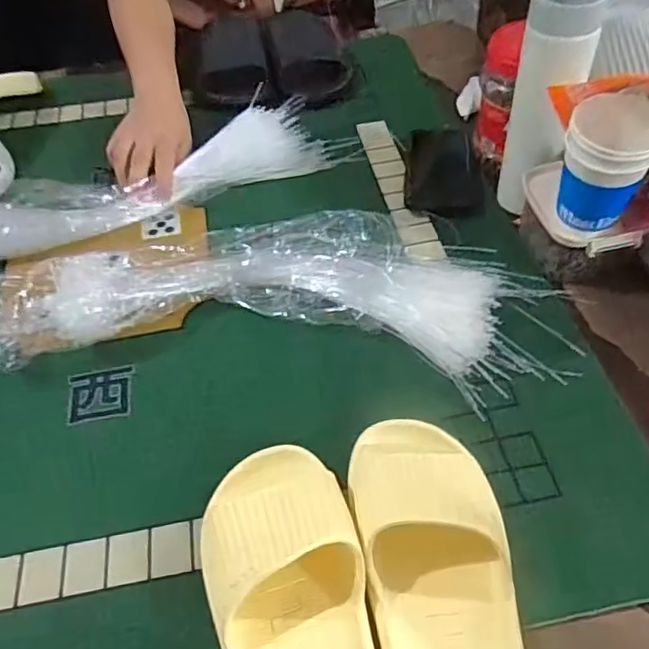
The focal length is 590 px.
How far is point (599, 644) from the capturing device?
0.362 metres

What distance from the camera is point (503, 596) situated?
355mm

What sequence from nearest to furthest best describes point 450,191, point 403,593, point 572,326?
point 403,593, point 572,326, point 450,191

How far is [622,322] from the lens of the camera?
53.3 cm

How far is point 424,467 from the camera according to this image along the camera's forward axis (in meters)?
0.398

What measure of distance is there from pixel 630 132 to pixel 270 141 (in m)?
0.396

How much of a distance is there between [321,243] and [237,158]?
8.70 inches

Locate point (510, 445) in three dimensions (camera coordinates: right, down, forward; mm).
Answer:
(148, 96, 459)

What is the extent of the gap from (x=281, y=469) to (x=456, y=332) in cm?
19.8

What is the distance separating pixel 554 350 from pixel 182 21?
86.8 centimetres

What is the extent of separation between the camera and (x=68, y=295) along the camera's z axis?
1.720 ft

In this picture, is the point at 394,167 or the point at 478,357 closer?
the point at 478,357

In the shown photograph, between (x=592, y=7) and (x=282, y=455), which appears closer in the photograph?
(x=282, y=455)

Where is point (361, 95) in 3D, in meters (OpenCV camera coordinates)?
(0.053, -0.313, 0.854)

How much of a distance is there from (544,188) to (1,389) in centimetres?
65.3

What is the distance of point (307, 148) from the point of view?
757mm

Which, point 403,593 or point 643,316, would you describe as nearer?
point 403,593

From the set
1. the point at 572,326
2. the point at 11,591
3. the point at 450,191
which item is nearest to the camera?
the point at 11,591

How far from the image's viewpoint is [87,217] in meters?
0.649

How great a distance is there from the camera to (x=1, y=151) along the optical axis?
77.9 cm

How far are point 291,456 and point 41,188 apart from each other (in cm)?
48.9

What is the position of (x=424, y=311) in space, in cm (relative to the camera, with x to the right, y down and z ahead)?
(8.9, -1.0, 52.9)

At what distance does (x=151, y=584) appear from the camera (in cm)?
41.1
